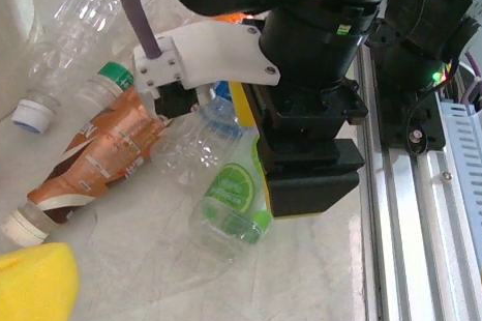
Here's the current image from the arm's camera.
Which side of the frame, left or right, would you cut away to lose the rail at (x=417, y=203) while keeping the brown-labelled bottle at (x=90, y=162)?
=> right
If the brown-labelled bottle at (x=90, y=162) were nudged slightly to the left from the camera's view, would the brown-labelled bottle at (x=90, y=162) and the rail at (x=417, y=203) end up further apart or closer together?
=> further apart
